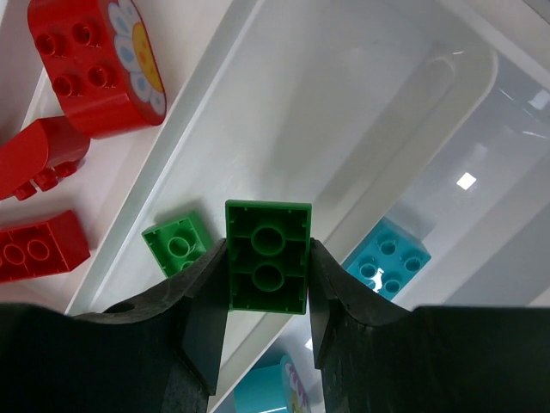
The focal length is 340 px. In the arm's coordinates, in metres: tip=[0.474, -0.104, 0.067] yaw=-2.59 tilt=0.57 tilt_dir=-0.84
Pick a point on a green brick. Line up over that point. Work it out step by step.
Green brick: pixel (268, 232)
Spot straight below the gripper: (269, 247)
Offset right in the picture ≈ 0.002 m
Offset up in the picture ≈ 0.012 m
Picture right, in the arm's axes = (cos(yaw), sin(yaw)) = (cos(-2.59), sin(-2.59)) = (-0.852, -0.524)
Picture up, in the arm's axes = (-sin(yaw), cos(yaw)) = (0.524, -0.852)
Move = offset right * picture right + offset up * picture up = 0.002 * (-0.852, -0.524) + 0.012 * (0.524, -0.852) = (0.005, -0.011) m
Goal = tip + move = (0.474, -0.104) + (0.005, -0.011) = (0.479, -0.115) m
Distance to move = sqrt(0.005^2 + (-0.011)^2) = 0.012 m
Lined up to begin with (within 0.02 m)? 0.012 < 0.02, so yes
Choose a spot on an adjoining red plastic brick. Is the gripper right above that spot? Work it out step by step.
Adjoining red plastic brick: pixel (92, 43)
Spot straight below the gripper: (269, 247)
Offset right in the picture ≈ -0.070 m
Offset up in the picture ≈ 0.084 m
Picture right, in the arm's axes = (cos(yaw), sin(yaw)) = (cos(-2.59), sin(-2.59)) = (-0.852, -0.524)
Picture up, in the arm's axes = (-sin(yaw), cos(yaw)) = (0.524, -0.852)
Move = offset right * picture right + offset up * picture up = -0.070 * (-0.852, -0.524) + 0.084 * (0.524, -0.852) = (0.104, -0.035) m
Goal = tip + move = (0.474, -0.104) + (0.104, -0.035) = (0.578, -0.139) m
Distance to move = sqrt(0.104^2 + (-0.035)^2) = 0.110 m
Lined up (within 0.02 m)? 0.110 >= 0.02, so no
